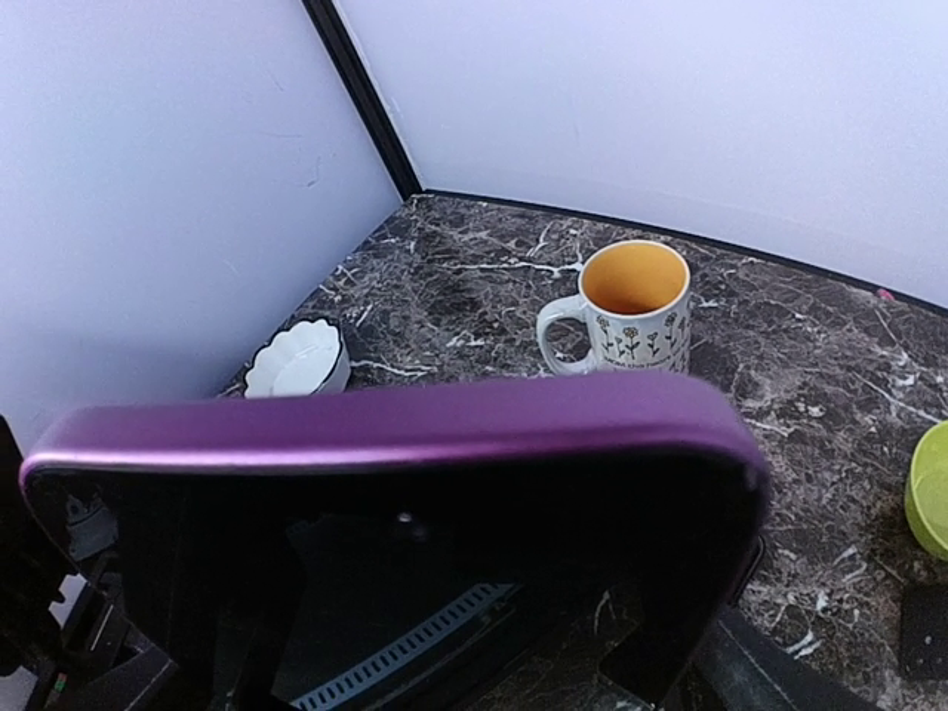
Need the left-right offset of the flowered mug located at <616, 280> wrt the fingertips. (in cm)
right by 13.0 cm
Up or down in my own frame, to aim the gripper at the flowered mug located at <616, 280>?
down
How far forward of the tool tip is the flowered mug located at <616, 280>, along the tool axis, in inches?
approximately 13.3 in
